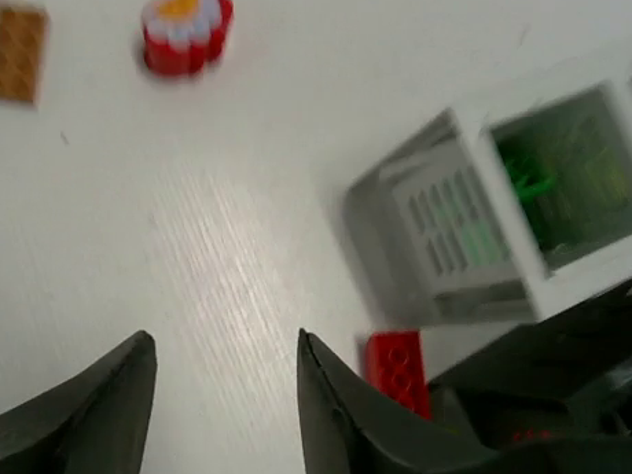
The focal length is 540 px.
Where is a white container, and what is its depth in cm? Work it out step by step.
Pixel: (487, 245)
Edges: (504, 85), (581, 300)
Size in pixels = √((581 − 504)² + (300 − 85)²) = 228 px
Actual size ≈ 10.7 cm
Depth = focal length × actual size / size in pixels = 540 × 10.7 / 228 = 25.3 cm
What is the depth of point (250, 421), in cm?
34.3
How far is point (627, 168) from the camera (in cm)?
26.9
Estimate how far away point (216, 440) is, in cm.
33.8
